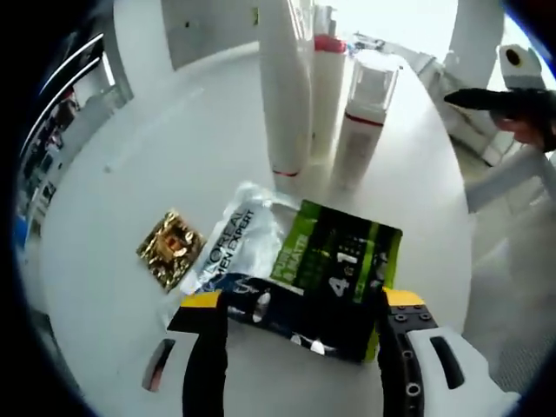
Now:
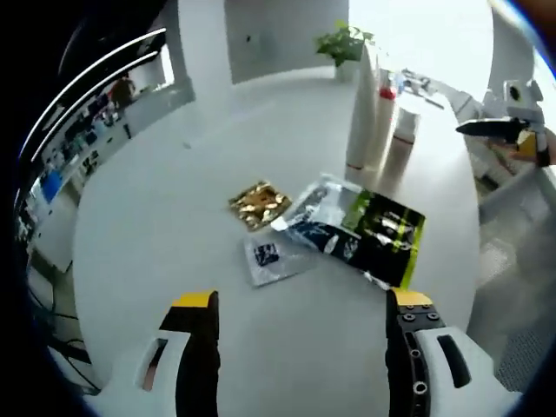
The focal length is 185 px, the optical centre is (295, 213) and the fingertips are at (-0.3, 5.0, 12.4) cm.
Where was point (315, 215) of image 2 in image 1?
[235, 261]
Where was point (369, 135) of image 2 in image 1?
[303, 116]
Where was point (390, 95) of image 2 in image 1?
[336, 45]
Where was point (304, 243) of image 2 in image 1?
[225, 311]
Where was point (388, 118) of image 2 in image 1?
[336, 82]
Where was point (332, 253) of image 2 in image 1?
[264, 322]
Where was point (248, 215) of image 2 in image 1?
[158, 269]
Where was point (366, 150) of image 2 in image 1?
[300, 142]
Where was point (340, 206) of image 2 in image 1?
[270, 239]
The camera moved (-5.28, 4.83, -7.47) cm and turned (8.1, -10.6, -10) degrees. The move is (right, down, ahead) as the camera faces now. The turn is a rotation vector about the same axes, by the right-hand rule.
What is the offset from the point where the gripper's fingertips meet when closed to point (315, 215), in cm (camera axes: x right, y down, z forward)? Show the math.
Same point in image 1: (235, 261)
Lens distortion: small
With the camera's turn undone = (235, 261) rotated by (-8.1, 10.6, 10) degrees = (260, 279)
Disparity in y = 279 − 215 = 64 px
Pixels from centre = 279 − 213 = 66 px
Depth = (focal length × move down − pixels from centre × move ahead) ÷ disparity = (185 × 4.83 − 66 × (-7.47)) ÷ 64 = (893.55 − (-493.02)) ÷ 64 = 1386.57 ÷ 64 = 21.7 cm
Right of the camera = (x − centre x) × depth ÷ focal length = (315 − 295) × 21.7 ÷ 185 = 2.3 cm
Down from the camera = (y − centre y) × depth ÷ focal length = (215 − 213) × 21.7 ÷ 185 = 0.2 cm
From the fingertips = (right, down, depth) − fingertips = (2.3, 0.2, 21.7) − (-0.3, 5.0, 12.4) = (2.6, -4.8, 9.3) cm
Would closing now pinch that exact spot? no
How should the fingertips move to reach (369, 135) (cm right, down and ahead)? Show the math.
Same point in image 1: (303, 116)
Lens distortion: too large to triangulate
Depth ≈ 17.8 cm
Right of the camera ≈ 8.1 cm
Down from the camera ≈ -8.6 cm
From the fingertips = (right, down, depth) − fingertips = (8.1, -8.6, 17.8) − (-0.3, 5.0, 12.4) = (8.4, -13.6, 5.4) cm
Would closing now pinch that exact spot? no
